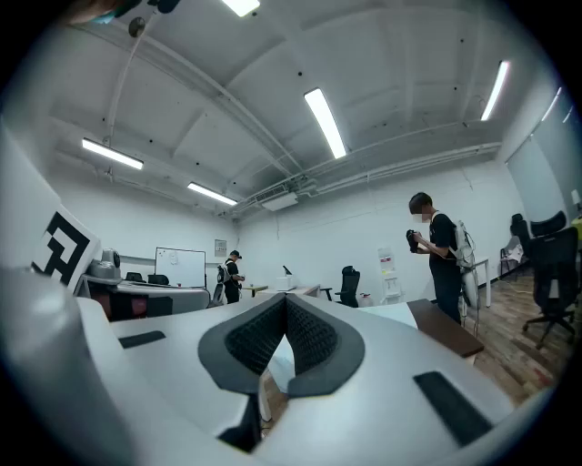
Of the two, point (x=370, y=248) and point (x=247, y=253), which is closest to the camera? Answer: Point (x=370, y=248).
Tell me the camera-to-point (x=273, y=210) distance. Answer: About 12.5 feet.
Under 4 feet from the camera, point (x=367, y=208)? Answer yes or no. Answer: No.
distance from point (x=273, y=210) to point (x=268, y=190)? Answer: About 2.6 feet.
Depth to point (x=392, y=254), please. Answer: About 7.2 feet.
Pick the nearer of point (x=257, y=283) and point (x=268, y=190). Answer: Point (x=268, y=190).
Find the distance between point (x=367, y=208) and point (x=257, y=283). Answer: About 11.5 feet.
